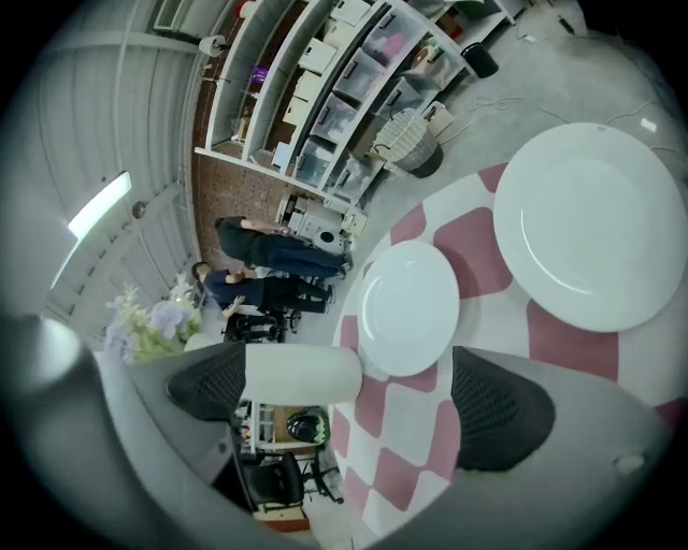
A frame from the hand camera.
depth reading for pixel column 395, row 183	5 ft
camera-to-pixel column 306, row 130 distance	5 ft
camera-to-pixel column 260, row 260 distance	5 ft
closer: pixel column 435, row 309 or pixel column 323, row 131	Pixel column 435, row 309
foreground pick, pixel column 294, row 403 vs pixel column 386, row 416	Pixel column 386, row 416
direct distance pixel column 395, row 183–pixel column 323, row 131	3 ft
